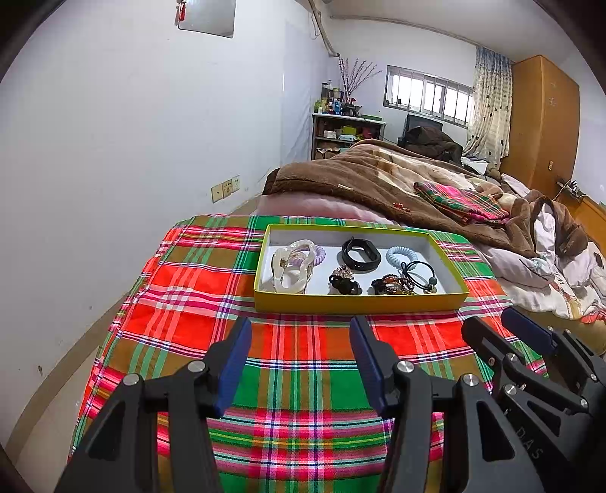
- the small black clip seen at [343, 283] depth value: 27 cm.
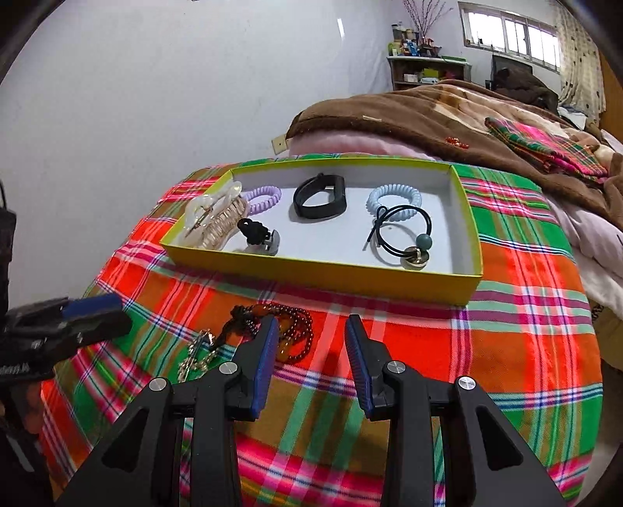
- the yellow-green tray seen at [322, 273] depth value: 16 cm.
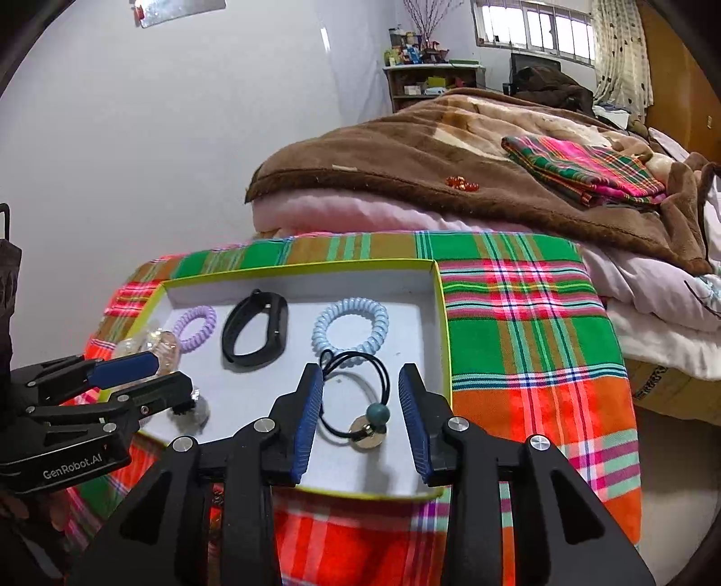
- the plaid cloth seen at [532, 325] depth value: 17 cm.
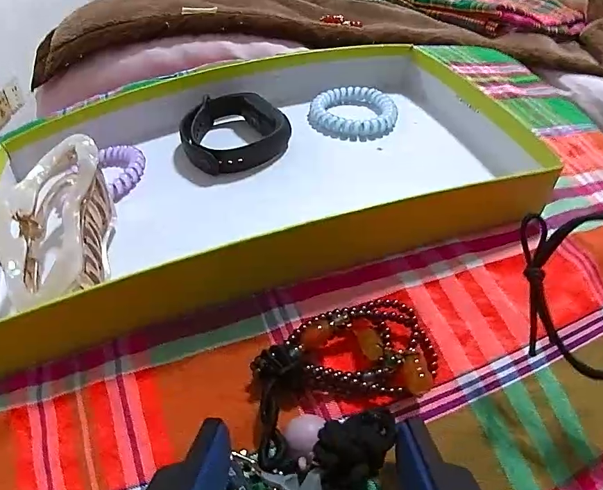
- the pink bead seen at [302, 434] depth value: 11 cm.
